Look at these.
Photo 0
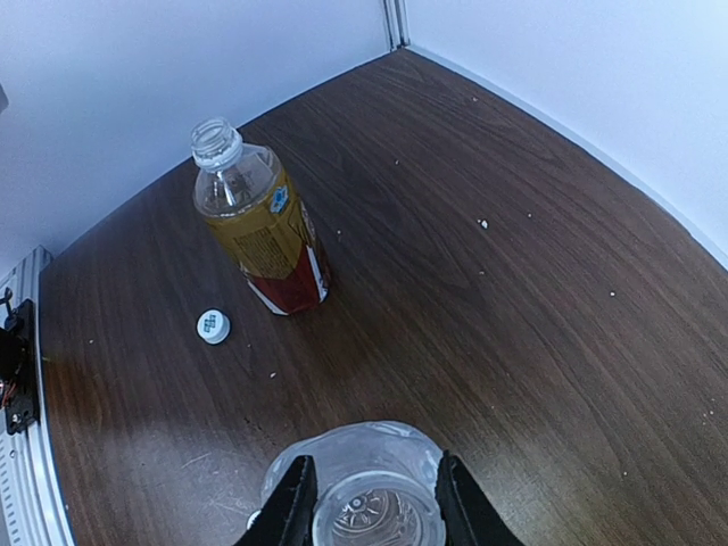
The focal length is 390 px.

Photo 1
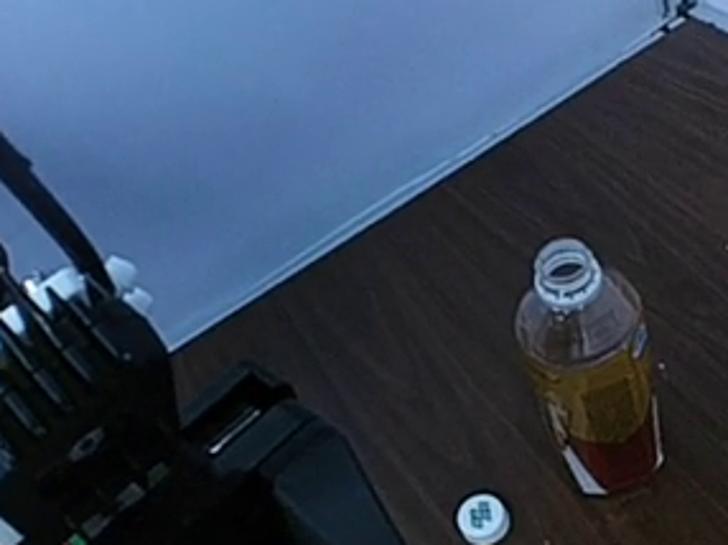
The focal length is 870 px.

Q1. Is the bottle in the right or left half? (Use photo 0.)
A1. left

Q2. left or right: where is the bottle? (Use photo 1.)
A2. right

